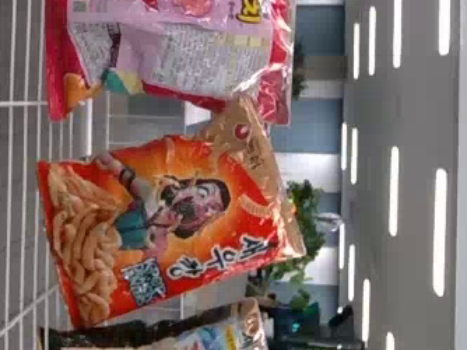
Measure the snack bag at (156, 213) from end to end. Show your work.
Physical size ≈ 20.1 cm
Edges: (52, 248), (279, 173)
Apparent size = √((279 − 52)² + (248 − 173)²) = 239 px
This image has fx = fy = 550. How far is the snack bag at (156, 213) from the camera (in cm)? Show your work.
Distance from the camera = focal length × physical size / apparent size = 550 × 20.1 / 239 = 46.3 cm
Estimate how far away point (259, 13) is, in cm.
46.6
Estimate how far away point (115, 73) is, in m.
0.466
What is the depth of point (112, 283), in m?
0.464
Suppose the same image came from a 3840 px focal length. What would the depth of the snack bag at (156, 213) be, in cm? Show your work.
Distance from the camera = focal length × physical size / apparent size = 3840 × 20.1 / 239 = 322.9 cm
